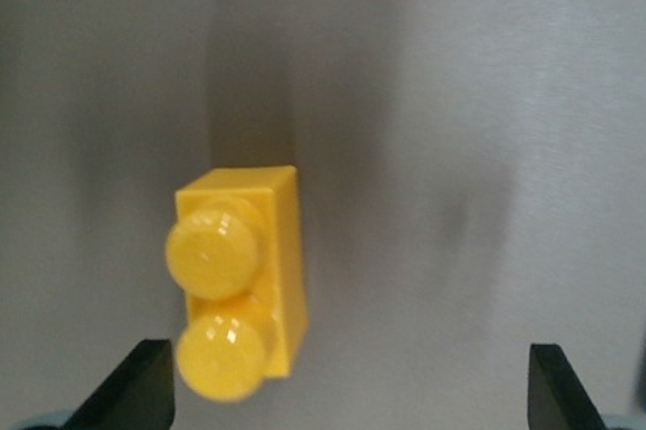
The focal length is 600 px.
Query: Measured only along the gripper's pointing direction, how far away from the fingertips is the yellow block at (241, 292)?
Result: 11 mm.
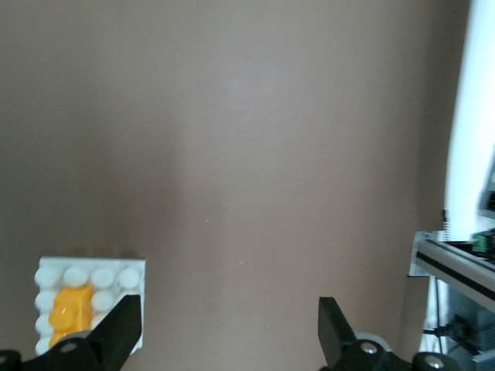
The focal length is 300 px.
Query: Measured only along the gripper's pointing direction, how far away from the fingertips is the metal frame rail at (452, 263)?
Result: 219 mm.
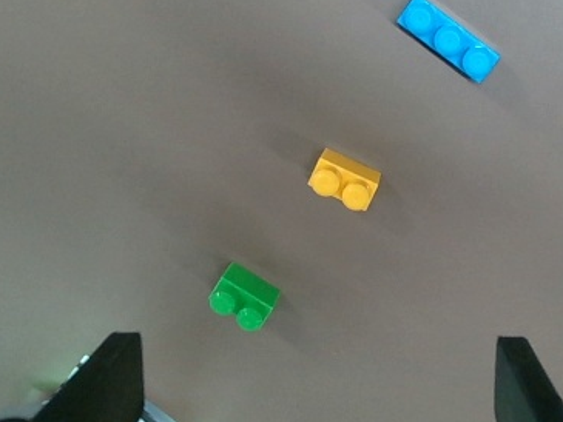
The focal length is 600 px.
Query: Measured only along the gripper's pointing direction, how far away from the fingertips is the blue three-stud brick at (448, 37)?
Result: 370 mm.
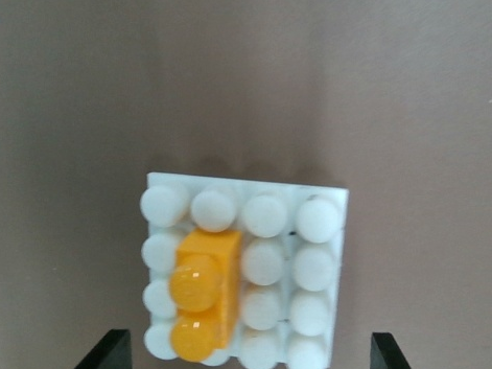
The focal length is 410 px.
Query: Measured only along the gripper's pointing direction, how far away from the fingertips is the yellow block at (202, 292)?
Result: 47 mm.
